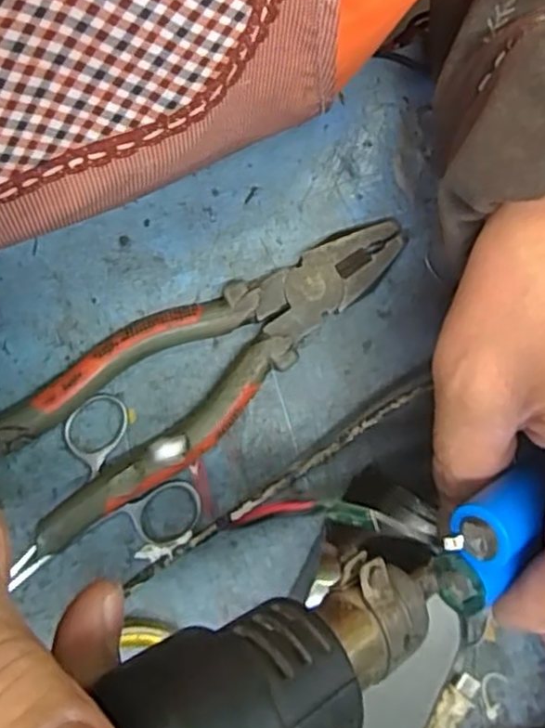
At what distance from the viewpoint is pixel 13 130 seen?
0.590 ft

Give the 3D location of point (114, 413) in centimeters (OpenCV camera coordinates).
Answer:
(-6.8, 1.9, 31.0)

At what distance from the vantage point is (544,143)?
190 mm

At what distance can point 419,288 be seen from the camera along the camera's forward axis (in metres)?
0.324

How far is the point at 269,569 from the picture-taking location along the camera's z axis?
0.318m

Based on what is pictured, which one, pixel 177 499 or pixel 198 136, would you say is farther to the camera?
pixel 177 499

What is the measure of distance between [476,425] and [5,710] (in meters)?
0.144

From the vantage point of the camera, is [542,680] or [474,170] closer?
[474,170]

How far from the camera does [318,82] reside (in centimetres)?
22.0

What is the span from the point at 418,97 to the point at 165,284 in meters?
0.151

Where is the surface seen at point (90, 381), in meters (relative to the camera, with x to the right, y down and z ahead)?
(-0.076, 0.005, 0.296)

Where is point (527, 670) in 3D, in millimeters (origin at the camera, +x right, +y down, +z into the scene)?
(106, 123, 325)

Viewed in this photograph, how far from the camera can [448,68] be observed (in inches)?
9.76

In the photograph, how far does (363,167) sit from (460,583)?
185 mm

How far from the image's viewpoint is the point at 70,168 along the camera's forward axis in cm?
20.2

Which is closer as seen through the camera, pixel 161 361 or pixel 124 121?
pixel 124 121

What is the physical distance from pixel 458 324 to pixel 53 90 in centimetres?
13.6

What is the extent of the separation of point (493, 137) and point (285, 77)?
0.221 feet

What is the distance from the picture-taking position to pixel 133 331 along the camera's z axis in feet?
0.978

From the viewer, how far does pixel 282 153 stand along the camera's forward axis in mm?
318

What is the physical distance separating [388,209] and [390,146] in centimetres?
3.2
